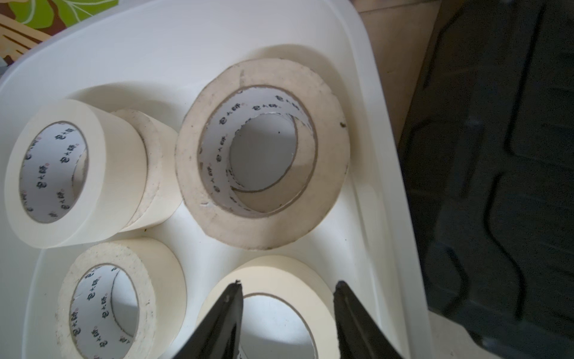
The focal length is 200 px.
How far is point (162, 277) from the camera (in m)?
0.18
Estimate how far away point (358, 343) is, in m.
0.07
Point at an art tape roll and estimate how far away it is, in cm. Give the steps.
Pixel: (90, 335)
Edge pixels: (58, 298), (186, 298)
Apparent span = 186 - 58 = 128 px
Actual span ≈ 12.1 cm
Depth = focal length * actual span / apparent span = 200 * 12.1 / 128 = 18.9 cm
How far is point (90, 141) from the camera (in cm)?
16.0
